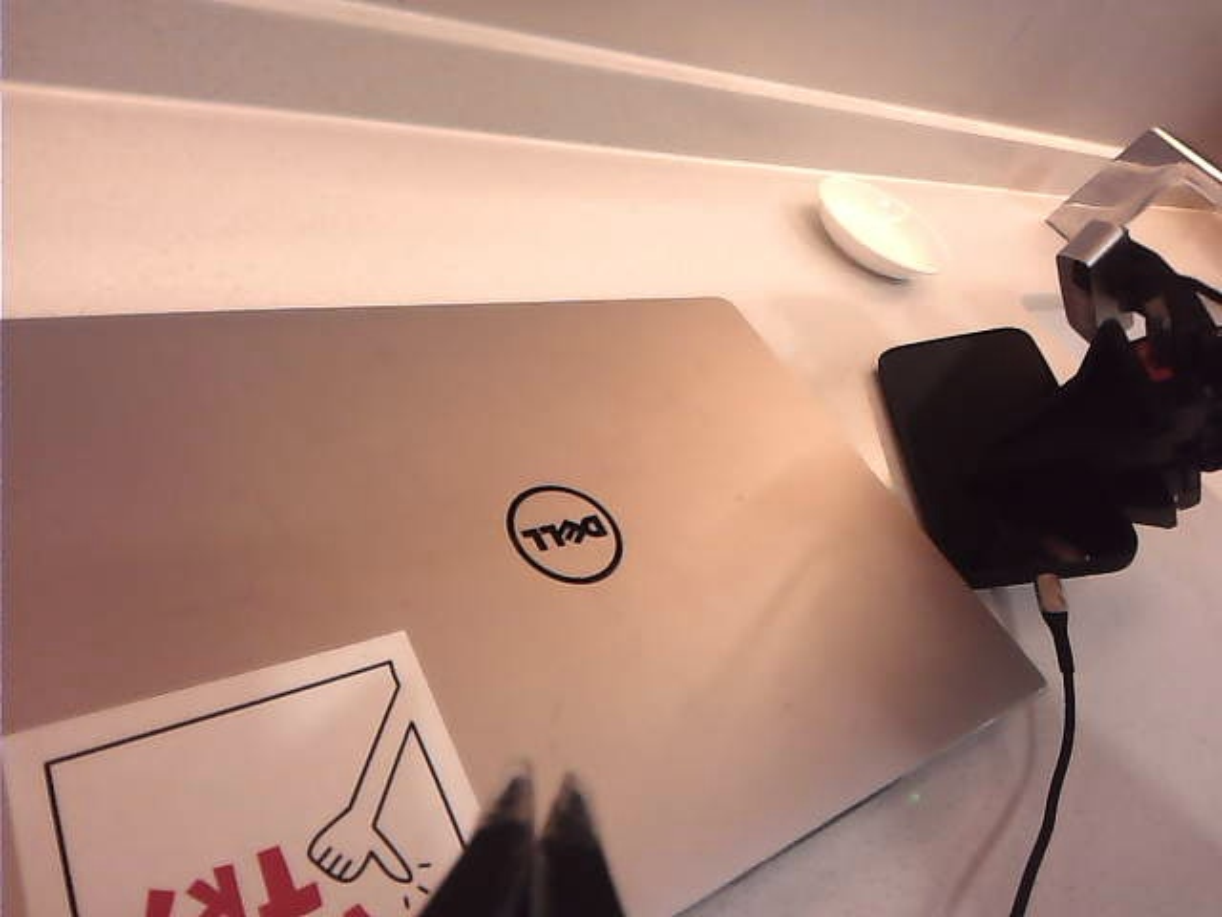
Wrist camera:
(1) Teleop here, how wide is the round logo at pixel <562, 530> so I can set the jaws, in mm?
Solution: 40 mm.
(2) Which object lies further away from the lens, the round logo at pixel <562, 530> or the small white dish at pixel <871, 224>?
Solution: The small white dish.
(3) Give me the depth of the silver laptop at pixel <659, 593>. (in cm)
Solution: 28.4 cm.
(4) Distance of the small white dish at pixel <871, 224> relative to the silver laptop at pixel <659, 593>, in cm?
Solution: 42.4 cm.
